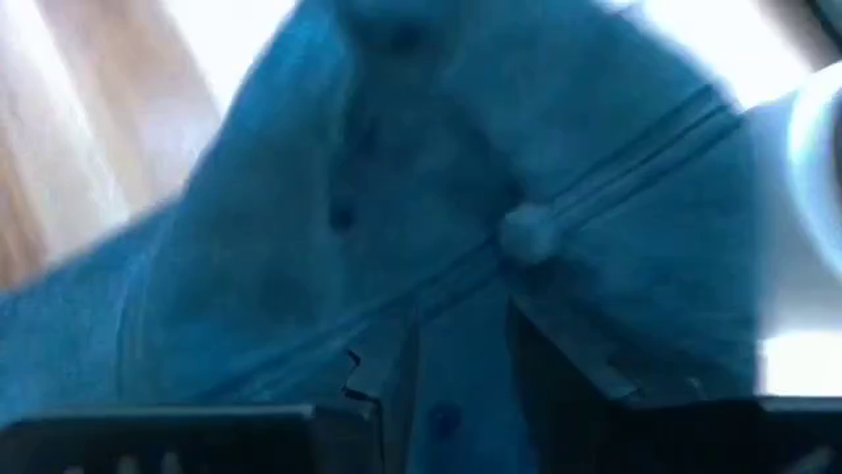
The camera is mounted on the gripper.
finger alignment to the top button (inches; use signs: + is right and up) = 0.7, 0.7
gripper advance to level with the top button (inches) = 0.4
